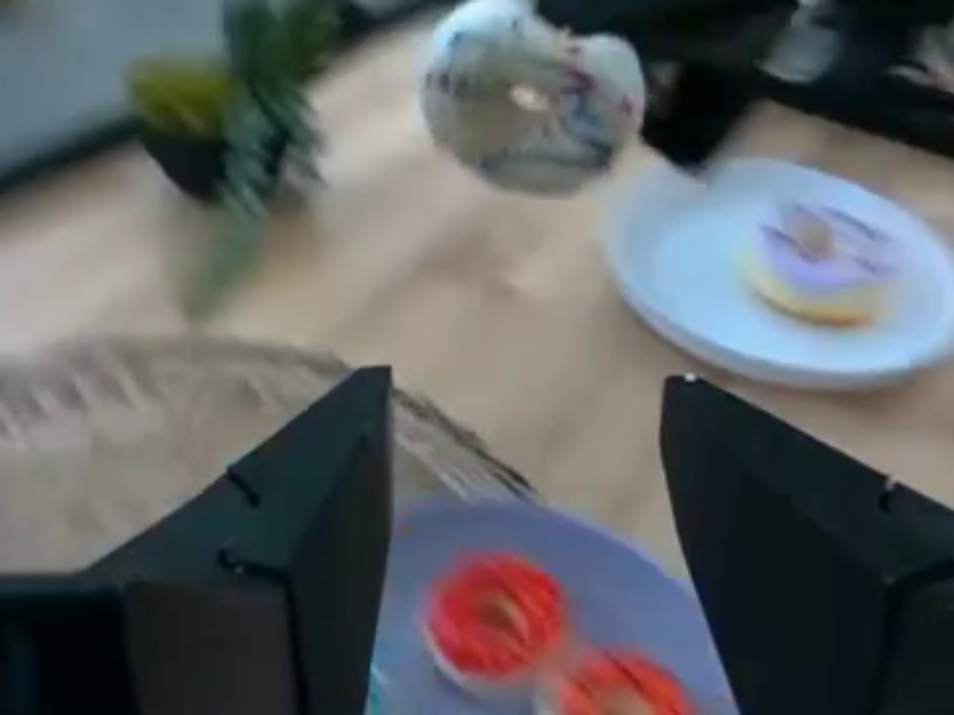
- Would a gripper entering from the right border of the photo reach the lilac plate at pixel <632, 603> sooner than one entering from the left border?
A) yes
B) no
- A) yes
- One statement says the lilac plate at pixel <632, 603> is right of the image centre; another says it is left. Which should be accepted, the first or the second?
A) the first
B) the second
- A) the first
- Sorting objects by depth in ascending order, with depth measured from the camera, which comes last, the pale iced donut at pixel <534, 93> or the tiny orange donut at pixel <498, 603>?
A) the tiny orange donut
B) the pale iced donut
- A) the tiny orange donut
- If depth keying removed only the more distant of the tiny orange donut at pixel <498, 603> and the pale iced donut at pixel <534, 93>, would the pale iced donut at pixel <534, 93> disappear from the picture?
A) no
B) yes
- A) no
